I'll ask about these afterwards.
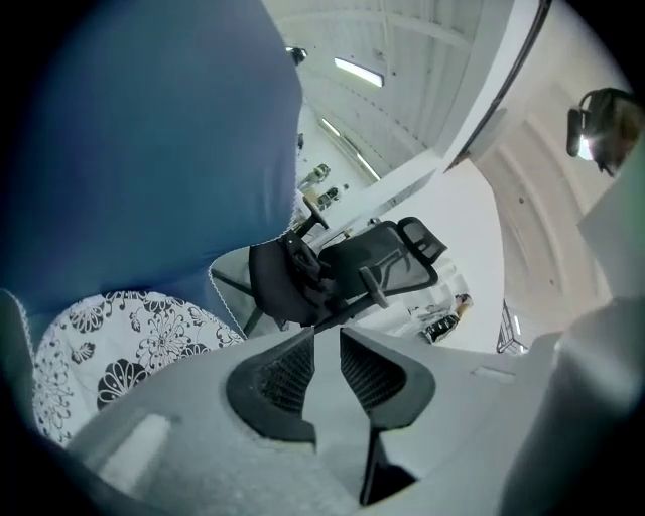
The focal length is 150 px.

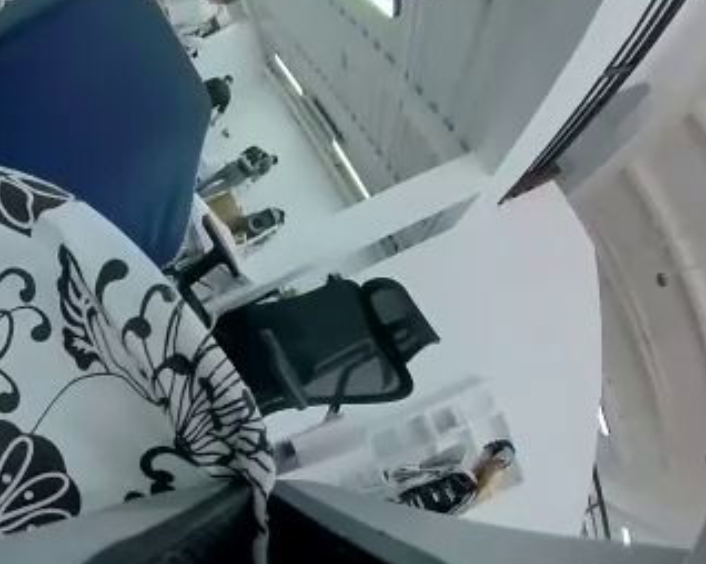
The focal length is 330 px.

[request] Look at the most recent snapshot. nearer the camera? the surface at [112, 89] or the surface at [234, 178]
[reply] the surface at [112, 89]
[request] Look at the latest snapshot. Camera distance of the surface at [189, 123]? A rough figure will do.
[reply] 35 cm
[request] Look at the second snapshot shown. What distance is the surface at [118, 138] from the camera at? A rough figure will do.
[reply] 27 cm
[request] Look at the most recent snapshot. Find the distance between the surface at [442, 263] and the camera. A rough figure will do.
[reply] 309 cm
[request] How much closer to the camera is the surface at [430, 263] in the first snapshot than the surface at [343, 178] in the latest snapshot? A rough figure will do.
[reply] 429 cm
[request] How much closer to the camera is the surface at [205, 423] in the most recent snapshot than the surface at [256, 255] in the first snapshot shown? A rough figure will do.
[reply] 41 cm
